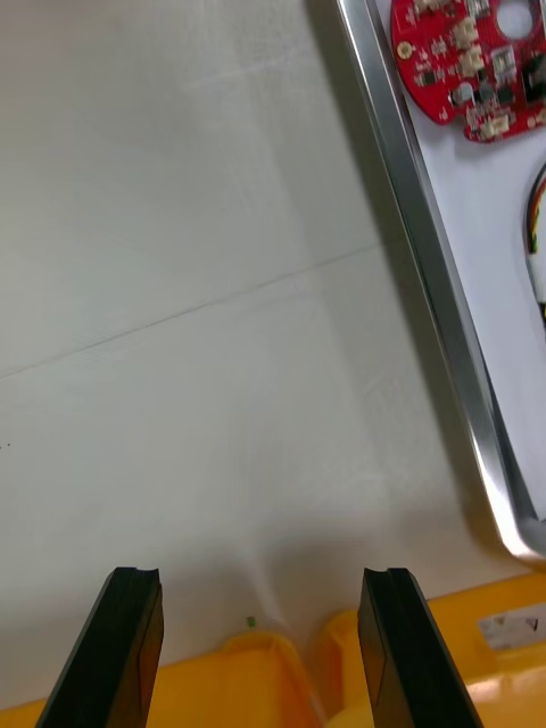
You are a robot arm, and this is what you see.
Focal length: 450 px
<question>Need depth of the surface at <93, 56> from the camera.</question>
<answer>20.1 centimeters</answer>
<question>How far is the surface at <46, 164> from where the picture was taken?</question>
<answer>21.3 centimeters</answer>
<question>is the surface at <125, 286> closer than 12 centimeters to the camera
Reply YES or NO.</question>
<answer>NO</answer>
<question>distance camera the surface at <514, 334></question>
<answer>22.6 centimeters</answer>
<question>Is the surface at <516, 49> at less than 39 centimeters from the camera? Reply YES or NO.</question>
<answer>YES</answer>
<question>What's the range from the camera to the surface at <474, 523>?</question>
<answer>25.3 centimeters</answer>
